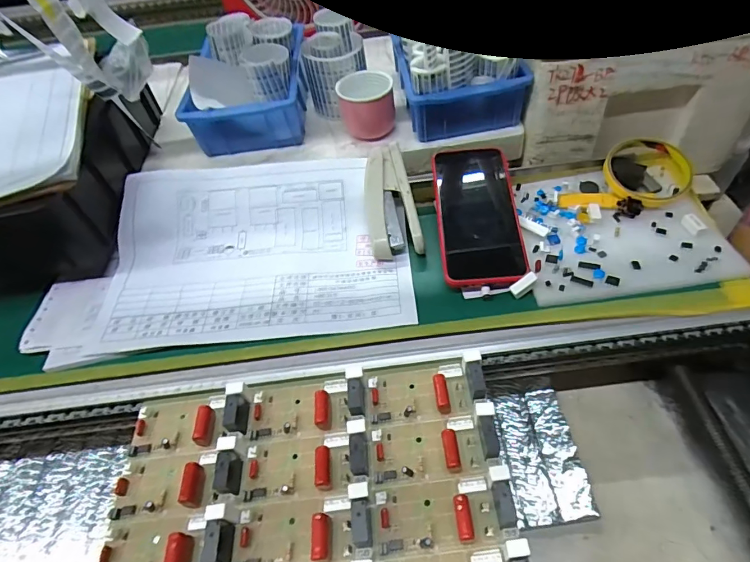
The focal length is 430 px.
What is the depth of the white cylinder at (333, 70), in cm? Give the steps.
Edges: (333, 31), (333, 120)
Real span ≈ 10.6 cm
Apparent span = 120 - 31 = 89 px
Depth = focal length * real span / apparent span = 430 * 10.6 / 89 = 51.2 cm
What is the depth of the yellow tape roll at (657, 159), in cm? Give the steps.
Edges: (603, 172), (693, 172)
Real span ≈ 9.2 cm
Apparent span = 693 - 603 = 90 px
Depth = focal length * real span / apparent span = 430 * 9.2 / 90 = 44.0 cm
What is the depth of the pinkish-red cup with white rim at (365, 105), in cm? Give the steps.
Edges: (365, 70), (365, 141)
Real span ≈ 8.1 cm
Apparent span = 141 - 70 = 71 px
Depth = focal length * real span / apparent span = 430 * 8.1 / 71 = 49.1 cm
